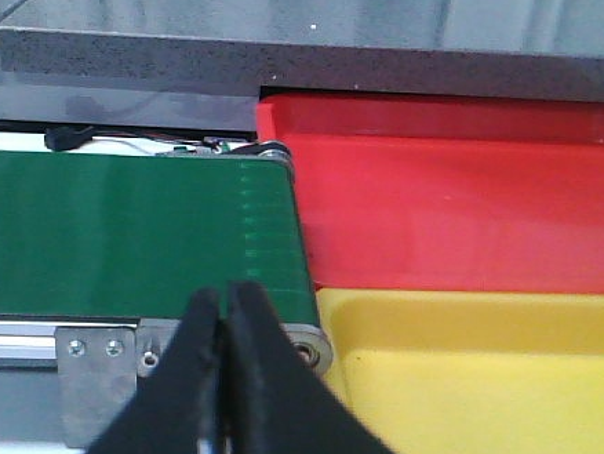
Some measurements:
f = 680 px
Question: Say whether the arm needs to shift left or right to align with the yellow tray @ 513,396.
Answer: Right.

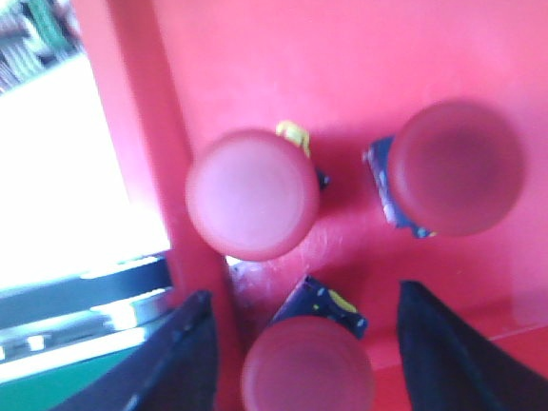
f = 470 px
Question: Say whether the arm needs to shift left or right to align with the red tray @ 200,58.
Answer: Left.

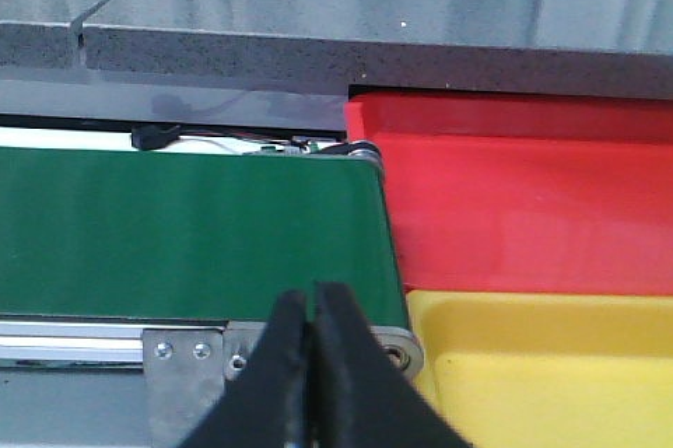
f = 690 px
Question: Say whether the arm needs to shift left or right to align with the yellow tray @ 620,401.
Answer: Right.

